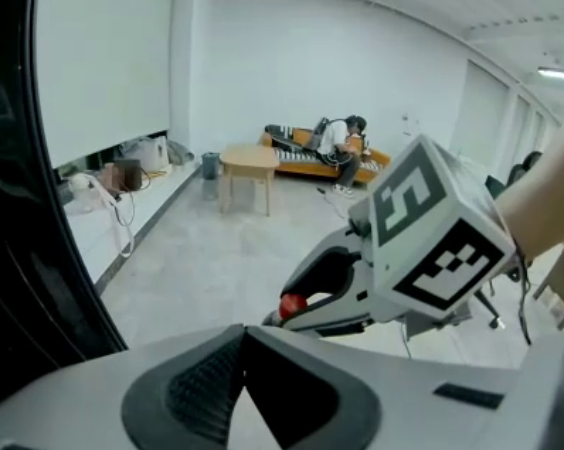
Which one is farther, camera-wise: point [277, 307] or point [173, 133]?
Point [173, 133].
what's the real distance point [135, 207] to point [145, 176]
~0.236 metres
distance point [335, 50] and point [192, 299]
approx 3.477 metres
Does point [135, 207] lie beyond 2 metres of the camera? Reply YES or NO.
NO
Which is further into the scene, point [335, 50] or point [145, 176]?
That would be point [335, 50].
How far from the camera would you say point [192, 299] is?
The camera is 0.994 metres from point [192, 299].
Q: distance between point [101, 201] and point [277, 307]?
Estimated: 1.072 metres.
